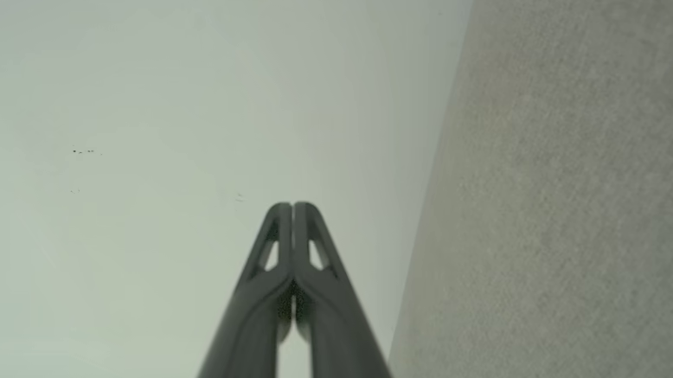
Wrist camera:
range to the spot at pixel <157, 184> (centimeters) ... 66.7
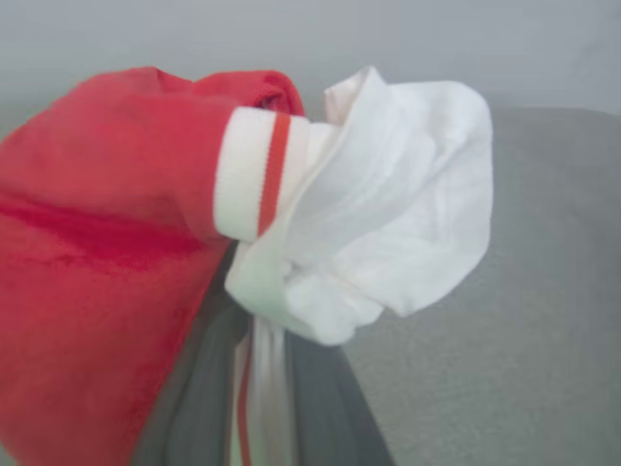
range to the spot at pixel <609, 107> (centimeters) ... 72.7
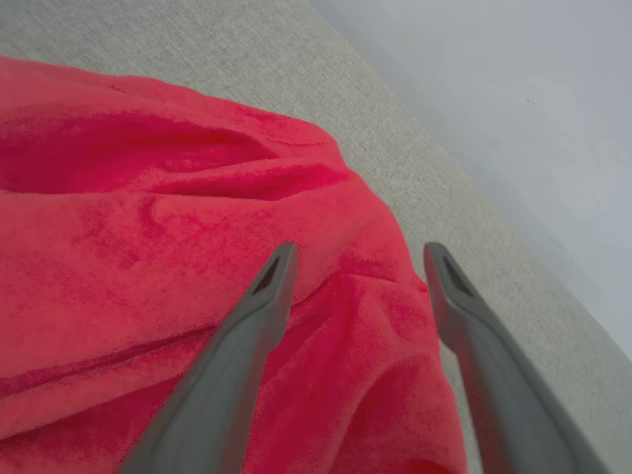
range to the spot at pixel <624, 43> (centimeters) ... 21.6
